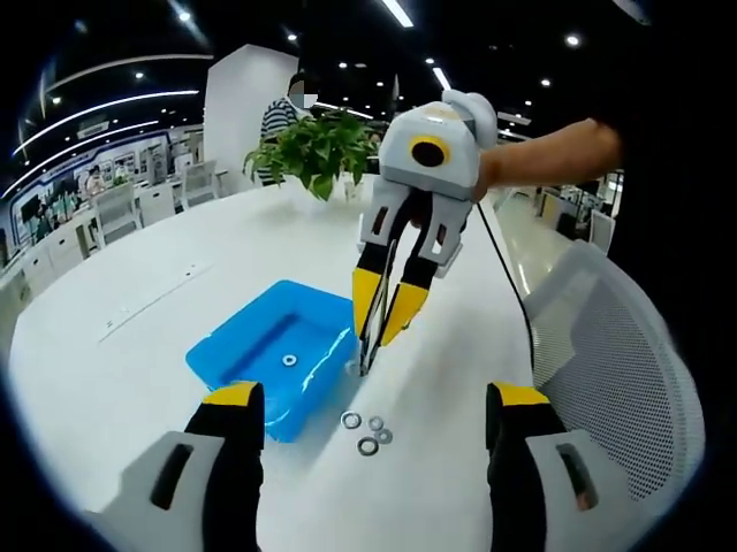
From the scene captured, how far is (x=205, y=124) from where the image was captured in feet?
7.585

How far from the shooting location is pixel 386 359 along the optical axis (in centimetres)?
26.7

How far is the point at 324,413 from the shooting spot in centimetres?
20.0

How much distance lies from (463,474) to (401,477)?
5.5 centimetres

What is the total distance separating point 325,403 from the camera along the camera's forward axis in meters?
0.210

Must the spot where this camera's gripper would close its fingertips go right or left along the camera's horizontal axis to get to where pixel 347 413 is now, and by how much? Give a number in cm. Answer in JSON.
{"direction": "left", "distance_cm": 2.8}

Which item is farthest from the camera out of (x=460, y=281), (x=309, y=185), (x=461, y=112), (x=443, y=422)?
(x=309, y=185)

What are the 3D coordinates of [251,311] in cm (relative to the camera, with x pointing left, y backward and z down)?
(13.7, -24.9, 3.9)

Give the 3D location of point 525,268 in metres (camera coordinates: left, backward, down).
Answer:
(-1.776, -2.445, -0.095)

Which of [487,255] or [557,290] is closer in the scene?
[557,290]

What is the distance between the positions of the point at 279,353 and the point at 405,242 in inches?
16.14

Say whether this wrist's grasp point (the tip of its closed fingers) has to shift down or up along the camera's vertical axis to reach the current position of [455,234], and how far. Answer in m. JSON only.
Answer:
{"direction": "up", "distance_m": 0.091}

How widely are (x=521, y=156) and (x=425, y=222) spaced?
0.167 metres

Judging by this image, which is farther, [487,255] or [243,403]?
[487,255]

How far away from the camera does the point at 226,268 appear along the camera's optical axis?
0.411 metres

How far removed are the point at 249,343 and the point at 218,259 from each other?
0.946 ft

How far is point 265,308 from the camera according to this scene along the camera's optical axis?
0.270 metres

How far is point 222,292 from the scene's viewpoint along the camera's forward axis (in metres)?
0.345

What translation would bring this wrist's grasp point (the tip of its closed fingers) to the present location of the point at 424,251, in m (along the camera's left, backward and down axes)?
(-0.033, -0.058, -0.077)

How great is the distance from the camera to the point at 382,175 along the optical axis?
189mm

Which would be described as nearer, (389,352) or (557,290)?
(389,352)

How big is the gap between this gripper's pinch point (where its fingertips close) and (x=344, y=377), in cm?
13.7

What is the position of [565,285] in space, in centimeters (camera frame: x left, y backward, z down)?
(-32.2, -31.3, 1.5)

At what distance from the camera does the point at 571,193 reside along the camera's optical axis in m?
3.813

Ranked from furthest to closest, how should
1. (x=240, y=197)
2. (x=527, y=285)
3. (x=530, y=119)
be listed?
(x=530, y=119), (x=527, y=285), (x=240, y=197)

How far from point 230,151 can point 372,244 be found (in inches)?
126.18

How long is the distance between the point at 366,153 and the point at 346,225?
22.2cm
